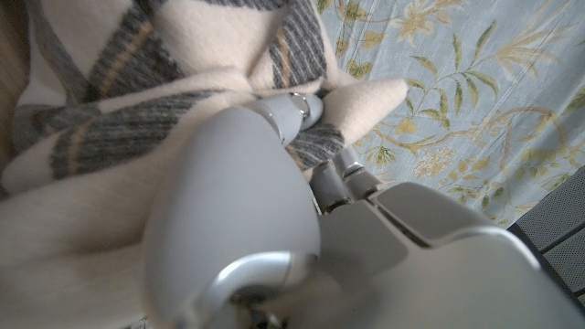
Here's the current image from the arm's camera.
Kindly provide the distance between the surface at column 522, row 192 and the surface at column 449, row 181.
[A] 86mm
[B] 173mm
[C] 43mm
B
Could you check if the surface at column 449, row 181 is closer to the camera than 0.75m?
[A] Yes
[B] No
A
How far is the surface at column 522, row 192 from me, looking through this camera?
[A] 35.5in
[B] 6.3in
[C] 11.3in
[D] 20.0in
D
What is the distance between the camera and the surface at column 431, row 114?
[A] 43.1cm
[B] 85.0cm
A
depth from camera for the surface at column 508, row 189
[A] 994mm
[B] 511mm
B
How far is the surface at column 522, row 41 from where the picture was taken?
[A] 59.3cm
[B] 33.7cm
B
